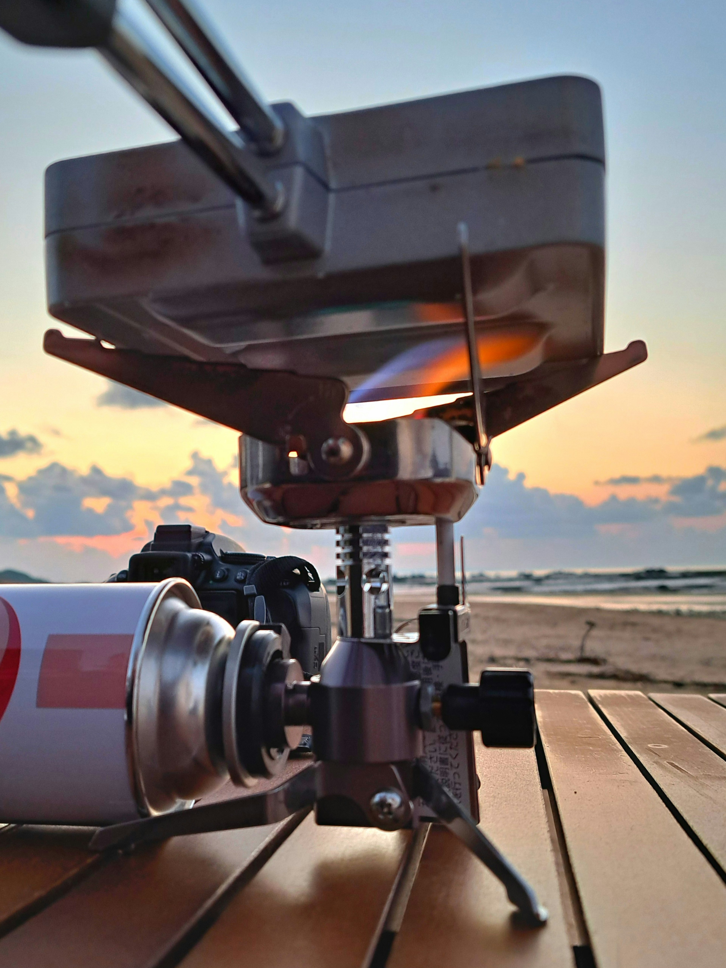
Question: The folding stove leg near (x=218, y=815) or the dslr camera near (x=241, y=585), which one's closer?
Answer: The folding stove leg.

